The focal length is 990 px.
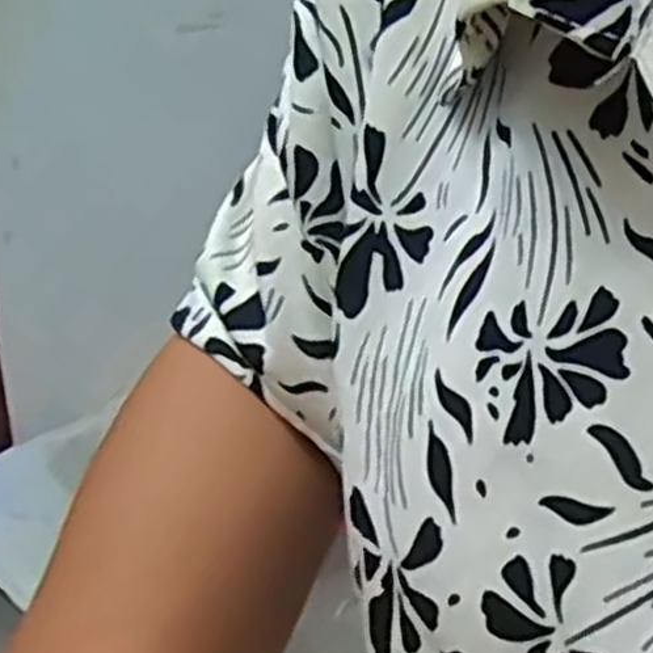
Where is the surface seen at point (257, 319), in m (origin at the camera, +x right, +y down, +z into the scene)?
(-0.020, -0.002, 0.295)

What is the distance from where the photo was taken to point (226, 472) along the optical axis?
0.946ft

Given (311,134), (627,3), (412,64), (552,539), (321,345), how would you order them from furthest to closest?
(321,345)
(311,134)
(412,64)
(552,539)
(627,3)

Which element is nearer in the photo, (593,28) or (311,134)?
(593,28)

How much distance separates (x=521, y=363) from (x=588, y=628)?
47 millimetres

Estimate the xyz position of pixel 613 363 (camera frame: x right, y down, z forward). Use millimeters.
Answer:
(50, 6, 171)

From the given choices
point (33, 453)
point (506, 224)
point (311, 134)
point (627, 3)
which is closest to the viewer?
point (627, 3)

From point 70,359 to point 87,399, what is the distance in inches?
2.90

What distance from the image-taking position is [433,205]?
0.716 ft

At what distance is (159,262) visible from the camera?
179.1cm

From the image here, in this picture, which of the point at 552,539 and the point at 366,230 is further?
the point at 366,230

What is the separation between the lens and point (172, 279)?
180.8 centimetres

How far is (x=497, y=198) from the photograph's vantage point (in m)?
0.198

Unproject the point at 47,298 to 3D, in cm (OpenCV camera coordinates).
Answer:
(-44.7, -4.7, 161.7)

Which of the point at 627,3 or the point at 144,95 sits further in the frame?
the point at 144,95

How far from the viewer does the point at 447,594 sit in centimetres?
19.6

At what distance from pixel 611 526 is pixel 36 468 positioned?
5.107 feet

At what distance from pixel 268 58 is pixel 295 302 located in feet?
5.592

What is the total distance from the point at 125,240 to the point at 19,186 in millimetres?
235

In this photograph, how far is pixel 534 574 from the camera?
0.176 meters

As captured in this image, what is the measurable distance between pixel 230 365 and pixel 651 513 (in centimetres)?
16.8

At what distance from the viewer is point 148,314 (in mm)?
1765

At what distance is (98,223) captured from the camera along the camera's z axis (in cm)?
167.8
